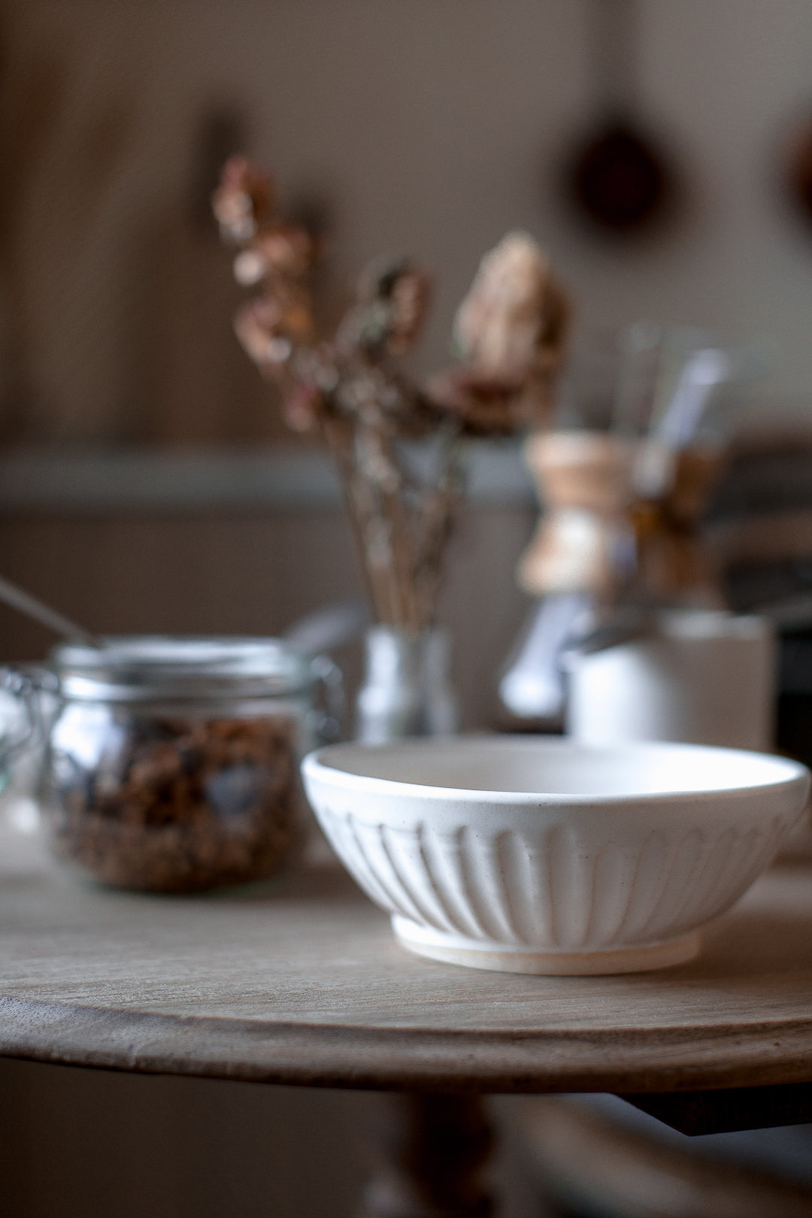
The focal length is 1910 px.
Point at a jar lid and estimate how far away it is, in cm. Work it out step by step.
Location: (180, 669)
Endpoints: (54, 669), (310, 666)
Size in pixels = sqrt((310 - 54)^2 + (669 - 666)^2) = 256 px
Physical size: about 9.5 cm
Distance = focal length * physical size / size in pixels = 1910 * 9.5 / 256 = 70.9 cm
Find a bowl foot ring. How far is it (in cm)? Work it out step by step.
Location: (543, 960)
Endpoints: (402, 945), (692, 958)
Size in pixels = sqrt((692 - 402)^2 + (958 - 945)^2) = 290 px
Physical size: about 9.3 cm
Distance = focal length * physical size / size in pixels = 1910 * 9.3 / 290 = 61.3 cm
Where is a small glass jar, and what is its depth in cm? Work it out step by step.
Location: (183, 758)
Endpoints: (46, 819), (338, 687)
Size in pixels = sqrt((338 - 46)^2 + (819 - 687)^2) = 320 px
Physical size: about 11.8 cm
Distance = focal length * physical size / size in pixels = 1910 * 11.8 / 320 = 70.4 cm
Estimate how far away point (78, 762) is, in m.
0.702
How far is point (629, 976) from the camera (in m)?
0.610
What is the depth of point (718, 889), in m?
0.602
